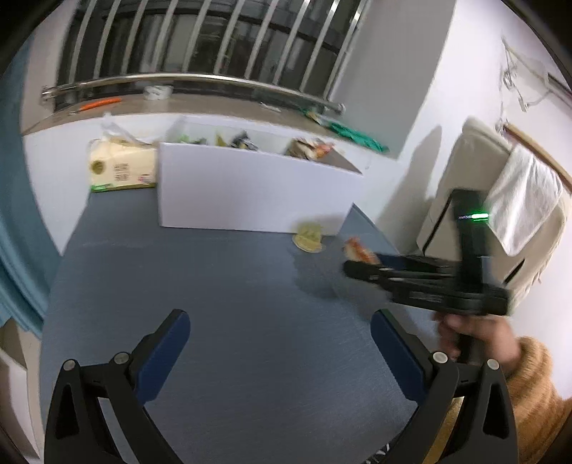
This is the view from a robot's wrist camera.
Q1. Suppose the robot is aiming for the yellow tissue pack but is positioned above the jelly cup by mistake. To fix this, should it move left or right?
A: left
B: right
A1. A

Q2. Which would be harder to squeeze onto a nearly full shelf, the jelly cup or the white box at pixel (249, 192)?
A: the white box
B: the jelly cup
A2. A

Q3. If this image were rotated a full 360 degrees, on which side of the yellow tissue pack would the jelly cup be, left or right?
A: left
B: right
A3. B

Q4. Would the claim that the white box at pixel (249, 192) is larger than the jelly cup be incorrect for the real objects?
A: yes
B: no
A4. B

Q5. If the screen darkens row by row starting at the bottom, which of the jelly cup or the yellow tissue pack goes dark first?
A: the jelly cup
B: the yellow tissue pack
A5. A

